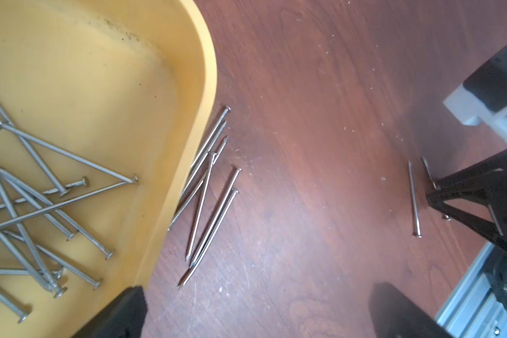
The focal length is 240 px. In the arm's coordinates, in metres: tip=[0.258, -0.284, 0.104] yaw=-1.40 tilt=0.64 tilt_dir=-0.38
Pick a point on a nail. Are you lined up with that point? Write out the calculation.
Nail: at (2, 125)
Spot straight below the gripper: (214, 236)
Offset right in the picture ~ -0.122 m
Offset up in the picture ~ 0.070 m
Picture right, in the arm's axes = (cos(yaw), sin(yaw)) = (cos(-1.40), sin(-1.40)) = (0.170, -0.985)
Picture up, in the arm's axes = (-sin(yaw), cos(yaw)) = (0.985, 0.170)
Move = offset right * picture right + offset up * picture up = -0.122 * (0.170, -0.985) + 0.070 * (0.985, 0.170) = (0.048, 0.132) m
Target = tip + move = (0.258, -0.284) + (0.048, 0.132) = (0.306, -0.152) m
Length of the move = sqrt(0.048**2 + 0.132**2) = 0.140 m
Lined up (within 0.02 m)? 0.140 >= 0.02, so no
